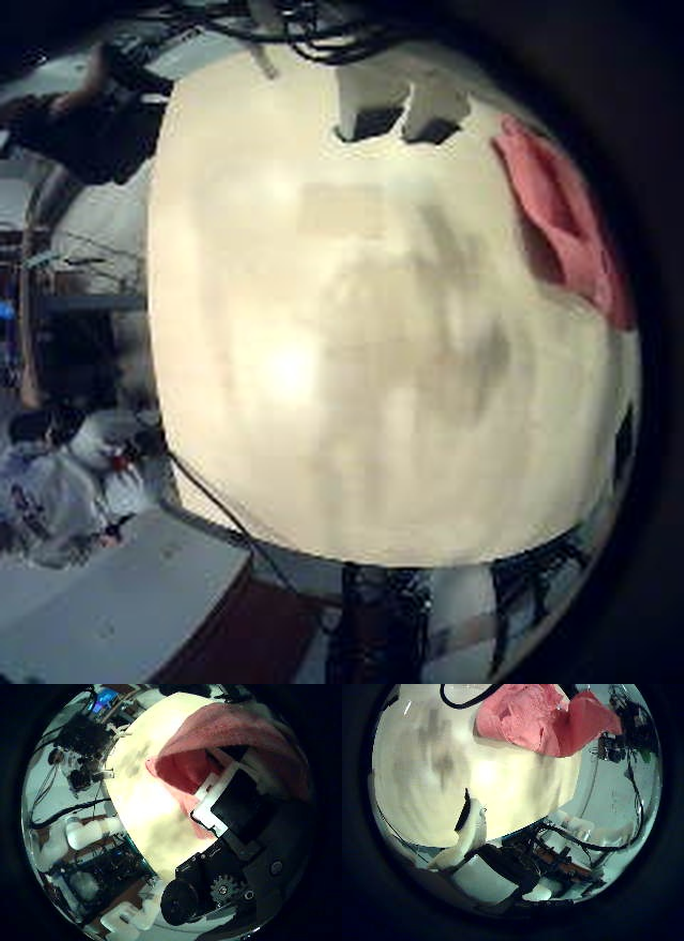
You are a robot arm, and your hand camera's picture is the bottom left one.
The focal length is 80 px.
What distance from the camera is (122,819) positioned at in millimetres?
385

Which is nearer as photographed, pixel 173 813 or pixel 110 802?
pixel 173 813

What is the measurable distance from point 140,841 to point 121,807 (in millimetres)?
197

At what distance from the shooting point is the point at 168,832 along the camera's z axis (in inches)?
11.12

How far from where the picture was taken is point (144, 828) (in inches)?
12.82

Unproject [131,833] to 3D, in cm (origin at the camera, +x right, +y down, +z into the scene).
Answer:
(-18.0, 11.3, 36.7)

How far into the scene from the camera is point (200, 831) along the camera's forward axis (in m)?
0.226

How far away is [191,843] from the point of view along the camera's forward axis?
25.2cm

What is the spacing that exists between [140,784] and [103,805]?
5.820ft

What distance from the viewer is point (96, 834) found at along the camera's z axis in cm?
27.1

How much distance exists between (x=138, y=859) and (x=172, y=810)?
0.405 m

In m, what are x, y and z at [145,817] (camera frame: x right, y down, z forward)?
(-0.091, 0.028, 0.315)

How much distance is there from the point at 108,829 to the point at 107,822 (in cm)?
3.2

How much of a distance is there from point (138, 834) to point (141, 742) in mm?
418

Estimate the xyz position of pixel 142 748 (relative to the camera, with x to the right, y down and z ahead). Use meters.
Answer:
(-0.110, -0.261, 0.280)

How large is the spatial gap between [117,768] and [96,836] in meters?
0.358

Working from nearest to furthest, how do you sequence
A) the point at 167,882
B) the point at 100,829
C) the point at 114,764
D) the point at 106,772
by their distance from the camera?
the point at 106,772 < the point at 100,829 < the point at 167,882 < the point at 114,764

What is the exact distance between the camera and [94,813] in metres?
1.241

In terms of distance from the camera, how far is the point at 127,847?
1.593 ft

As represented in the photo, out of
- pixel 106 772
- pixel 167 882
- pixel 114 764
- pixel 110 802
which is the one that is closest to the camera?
pixel 106 772

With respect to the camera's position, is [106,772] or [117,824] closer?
[106,772]

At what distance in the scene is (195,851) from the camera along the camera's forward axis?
251mm

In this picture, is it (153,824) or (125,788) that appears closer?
(153,824)
